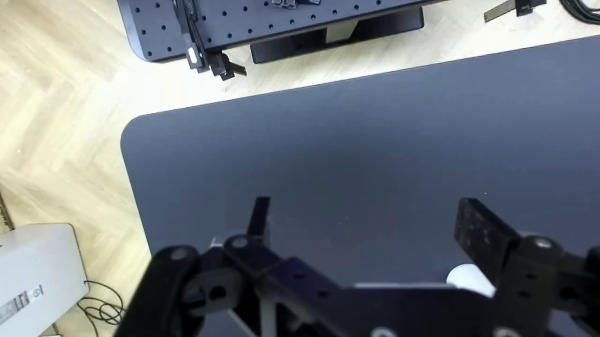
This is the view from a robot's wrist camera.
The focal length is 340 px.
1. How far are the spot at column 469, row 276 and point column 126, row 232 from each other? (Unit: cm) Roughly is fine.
roughly 136 cm
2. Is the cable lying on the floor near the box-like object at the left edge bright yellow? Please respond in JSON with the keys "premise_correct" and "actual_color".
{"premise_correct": false, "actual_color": "black"}
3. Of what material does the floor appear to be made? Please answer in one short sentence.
The floor appears to be made of light-coloured wood.
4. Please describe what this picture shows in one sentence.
The picture shows a view past two dark gripper fingers onto a dark grey, round-cornered surface, with a perforated dark platform at the top and a white box-like object at the left.
